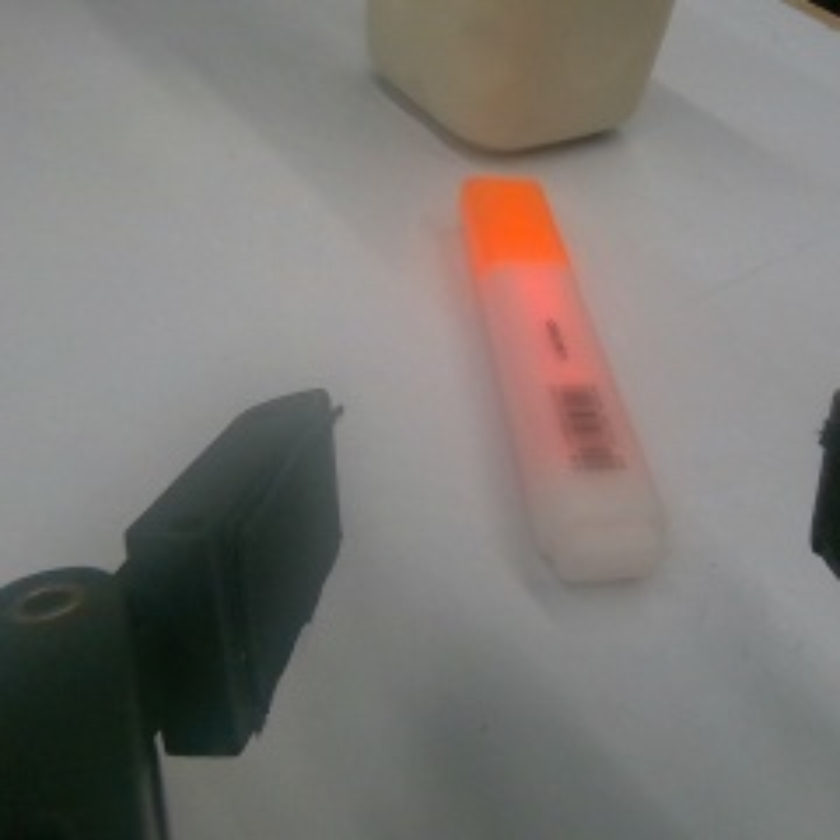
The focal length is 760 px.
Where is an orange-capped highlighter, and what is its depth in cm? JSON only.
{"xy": [593, 498], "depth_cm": 14.1}
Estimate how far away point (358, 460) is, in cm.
15.6
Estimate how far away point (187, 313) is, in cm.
17.4
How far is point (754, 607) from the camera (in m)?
0.150
